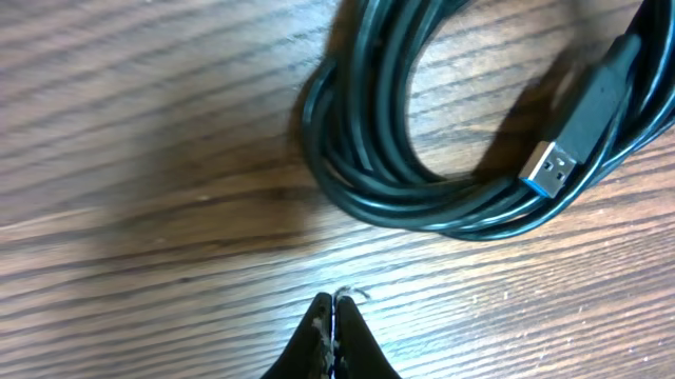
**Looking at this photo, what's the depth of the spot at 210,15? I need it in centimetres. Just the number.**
9.8

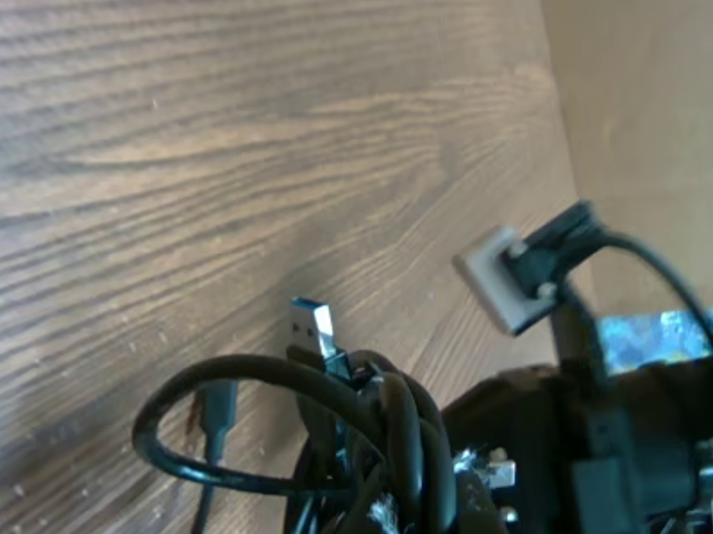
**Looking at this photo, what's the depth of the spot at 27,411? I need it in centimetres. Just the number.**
17.9

